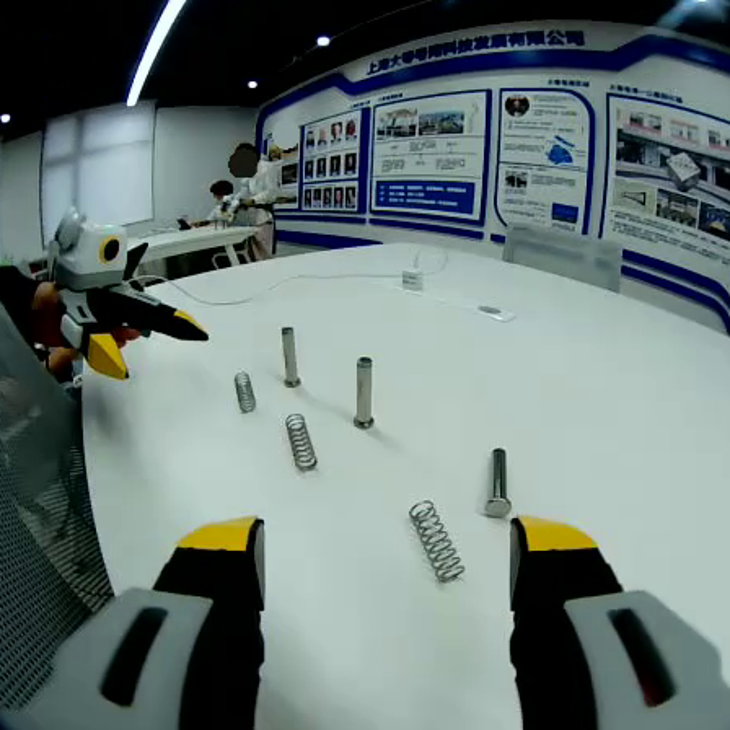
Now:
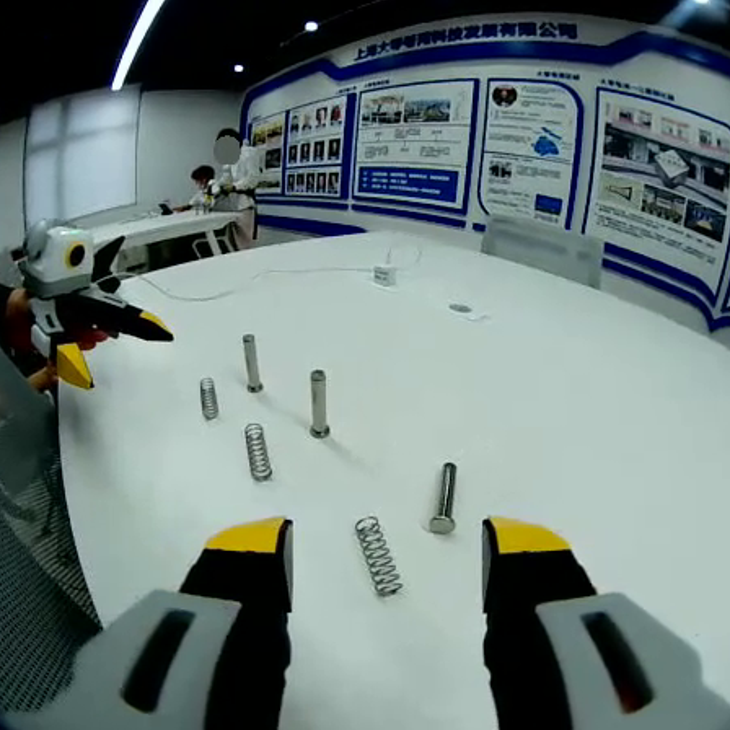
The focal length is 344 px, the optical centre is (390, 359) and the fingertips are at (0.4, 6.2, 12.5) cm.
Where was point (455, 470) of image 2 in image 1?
[505, 456]
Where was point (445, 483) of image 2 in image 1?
[497, 467]
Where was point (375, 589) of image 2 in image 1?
[435, 574]
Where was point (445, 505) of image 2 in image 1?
[499, 489]
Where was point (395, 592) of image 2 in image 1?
[456, 577]
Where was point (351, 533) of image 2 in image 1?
[405, 519]
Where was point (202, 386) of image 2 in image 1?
[237, 381]
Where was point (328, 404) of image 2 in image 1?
[372, 394]
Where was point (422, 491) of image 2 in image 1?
[473, 477]
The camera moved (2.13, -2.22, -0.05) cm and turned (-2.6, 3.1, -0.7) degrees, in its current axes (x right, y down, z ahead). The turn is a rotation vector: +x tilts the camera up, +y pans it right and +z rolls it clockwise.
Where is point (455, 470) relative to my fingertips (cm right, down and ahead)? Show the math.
Same point in image 1: (505, 456)
Lens distortion: small
With the camera's turn undone = (505, 456) rotated by (2.6, -3.1, 0.7) degrees = (482, 439)
Parallax in y = 439 − 470 = -31 px
Pixels from centre = 439 − 359 = 80 px
Depth = (focal length × move down − pixels from centre × move ahead) ÷ parallax = (344 × (-2.22) − 80 × (-0.05)) ÷ (-31) = (-763.68 − (-4)) ÷ (-31) = -759.68 ÷ (-31) = 24.5 cm
Right of the camera ≈ 4.9 cm
Down from the camera ≈ 8.3 cm
From the fingertips = (right, down, depth) − fingertips = (4.9, 8.3, 24.5) − (0.4, 6.2, 12.5) = (4.5, 2.1, 12.0) cm
Between the fingers? no
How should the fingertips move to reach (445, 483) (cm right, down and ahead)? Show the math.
Same point in image 1: (497, 467)
Lens distortion: small
With the camera's turn undone = (497, 467) rotated by (2.6, -3.1, 0.7) degrees = (474, 450)
Parallax in y = 450 − 483 = -33 px
Pixels from centre = 450 − 359 = 91 px
Depth = (focal length × move down − pixels from centre × move ahead) ÷ parallax = (344 × (-2.22) − 91 × (-0.05)) ÷ (-33) = (-763.68 − (-4.55)) ÷ (-33) = -759.13 ÷ (-33) = 23.0 cm
Right of the camera ≈ 3.9 cm
Down from the camera ≈ 8.7 cm
From the fingertips = (right, down, depth) − fingertips = (3.9, 8.7, 23.0) − (0.4, 6.2, 12.5) = (3.5, 2.5, 10.5) cm
Between the fingers? no
